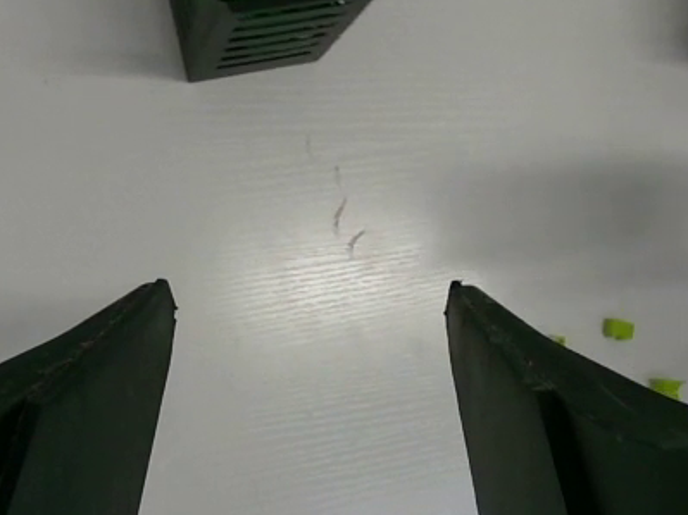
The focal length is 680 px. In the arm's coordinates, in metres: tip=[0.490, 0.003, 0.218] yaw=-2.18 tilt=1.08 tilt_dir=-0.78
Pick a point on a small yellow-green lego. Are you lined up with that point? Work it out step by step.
Small yellow-green lego: at (616, 328)
Spot straight below the gripper: (205, 323)
Offset right in the picture ≈ 0.249 m
Offset up in the picture ≈ -0.006 m
Picture right, in the arm's axes = (cos(yaw), sin(yaw)) = (cos(-2.18), sin(-2.18)) = (-0.572, -0.820)
Picture up, in the arm's axes = (-sin(yaw), cos(yaw)) = (0.820, -0.572)
Move = offset right × picture right + offset up × picture up = 0.249 × (-0.572, -0.820) + (-0.006) × (0.820, -0.572) = (-0.147, -0.201) m
Goal = tip + move = (0.490, 0.003) + (-0.147, -0.201) = (0.343, -0.198) m
Length of the move = √((-0.147)² + (-0.201)²) = 0.249 m
Lined up (within 0.02 m)? 0.249 ≥ 0.02, so no
